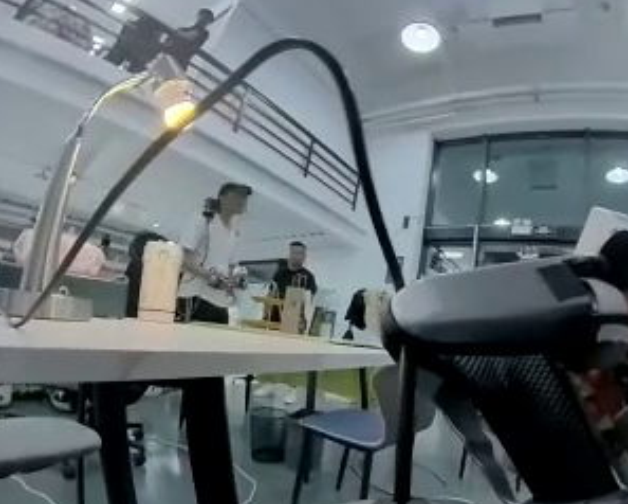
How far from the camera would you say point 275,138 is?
approx. 4.38 m
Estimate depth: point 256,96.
approx. 4.15 m
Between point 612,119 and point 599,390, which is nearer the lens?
point 599,390
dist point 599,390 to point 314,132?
approx. 5.19 m
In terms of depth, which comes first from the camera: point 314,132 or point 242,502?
point 242,502
